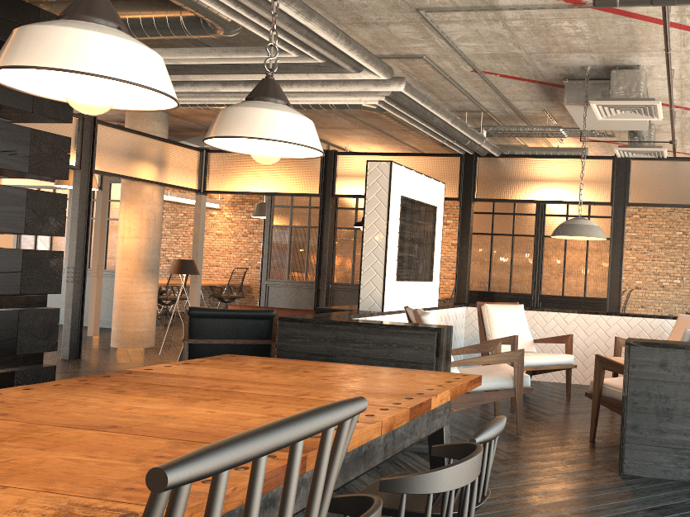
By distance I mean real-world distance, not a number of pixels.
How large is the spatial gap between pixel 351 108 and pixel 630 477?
4557mm

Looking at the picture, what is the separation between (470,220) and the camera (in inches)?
344

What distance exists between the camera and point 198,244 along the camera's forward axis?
1056cm

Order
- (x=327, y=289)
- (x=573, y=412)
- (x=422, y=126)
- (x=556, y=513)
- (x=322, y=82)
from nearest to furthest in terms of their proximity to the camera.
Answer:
(x=556, y=513) < (x=573, y=412) < (x=322, y=82) < (x=422, y=126) < (x=327, y=289)

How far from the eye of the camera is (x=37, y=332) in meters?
5.23

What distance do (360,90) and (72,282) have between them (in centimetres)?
442

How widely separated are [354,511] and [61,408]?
92 cm

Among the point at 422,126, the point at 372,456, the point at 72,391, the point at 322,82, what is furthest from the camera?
the point at 422,126

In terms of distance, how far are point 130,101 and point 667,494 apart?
10.7 feet

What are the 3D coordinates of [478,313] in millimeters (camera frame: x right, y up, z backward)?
(1336, -561, -6932)

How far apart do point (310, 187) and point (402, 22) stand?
15.1 ft

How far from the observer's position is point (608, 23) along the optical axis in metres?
4.79

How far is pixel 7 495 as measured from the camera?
4.37ft

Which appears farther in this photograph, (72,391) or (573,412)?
(573,412)

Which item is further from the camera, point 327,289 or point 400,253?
point 327,289

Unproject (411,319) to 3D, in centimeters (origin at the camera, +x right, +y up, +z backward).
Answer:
(52, -48, -548)

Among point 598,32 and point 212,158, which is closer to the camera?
point 598,32

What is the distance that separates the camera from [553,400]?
6369 mm

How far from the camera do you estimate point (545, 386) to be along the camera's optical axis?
23.4ft

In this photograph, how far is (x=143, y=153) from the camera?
9668 millimetres

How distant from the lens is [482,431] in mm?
2061

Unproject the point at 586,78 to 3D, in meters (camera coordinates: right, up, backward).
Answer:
(2.22, 1.72, -6.17)

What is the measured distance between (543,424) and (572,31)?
3.11m
